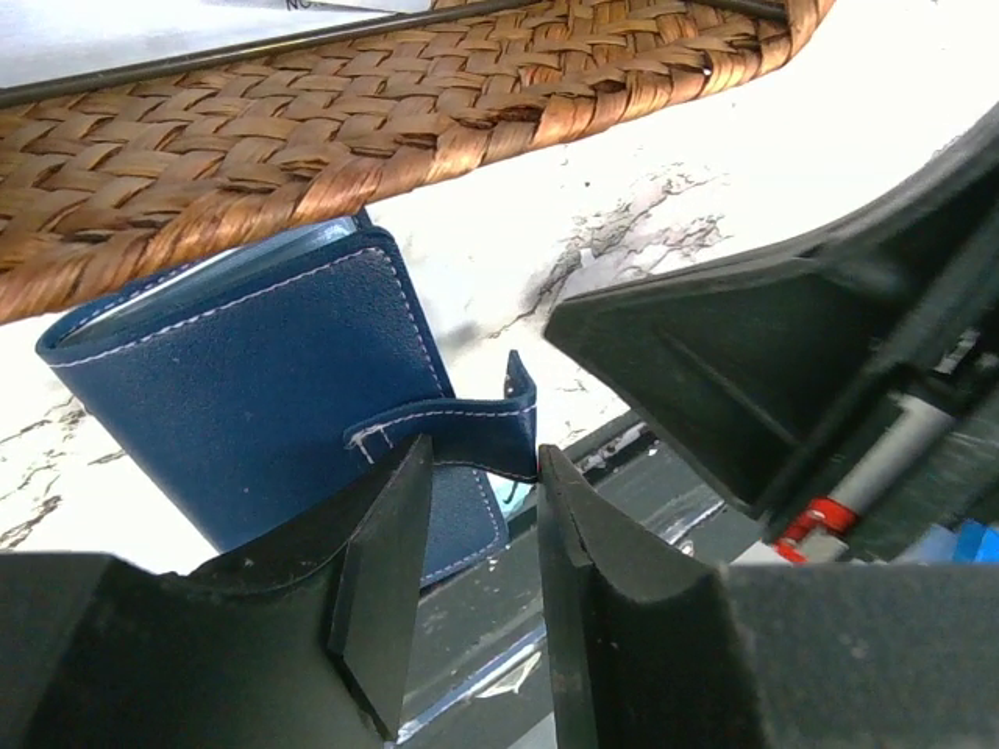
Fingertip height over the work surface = 4.7 cm.
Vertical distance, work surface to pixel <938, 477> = 12.1 cm.
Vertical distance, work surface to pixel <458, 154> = 7.4 cm.
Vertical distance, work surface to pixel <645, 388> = 5.1 cm.
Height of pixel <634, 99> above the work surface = 7.5 cm.
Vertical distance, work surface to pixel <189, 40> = 0.0 cm.
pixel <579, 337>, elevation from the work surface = 3.0 cm.
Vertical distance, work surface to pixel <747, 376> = 7.5 cm.
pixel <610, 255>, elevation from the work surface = 0.0 cm.
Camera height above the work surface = 15.2 cm.
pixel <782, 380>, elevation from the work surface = 8.2 cm.
